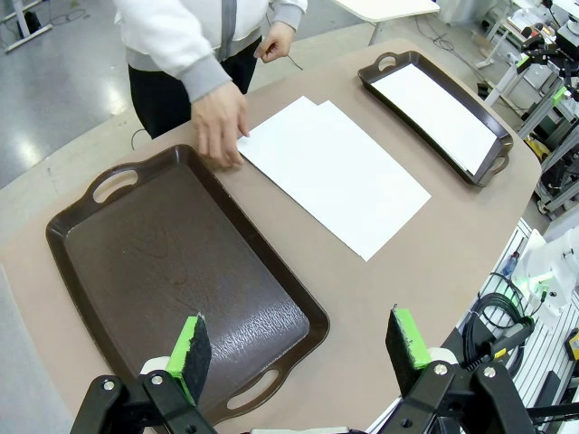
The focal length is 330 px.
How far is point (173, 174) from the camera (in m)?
0.52
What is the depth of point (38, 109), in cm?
152.9
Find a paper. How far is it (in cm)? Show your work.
Location: (310, 148)
Edge pixels: (273, 116), (399, 229)
Size in the image = √((399 − 273)² + (229 − 116)²) = 169 px
Physical size ≈ 32.2 cm
Depth = focal length × physical size / size in the image = 330 × 32.2 / 169 = 62.9 cm
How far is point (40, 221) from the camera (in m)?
0.44
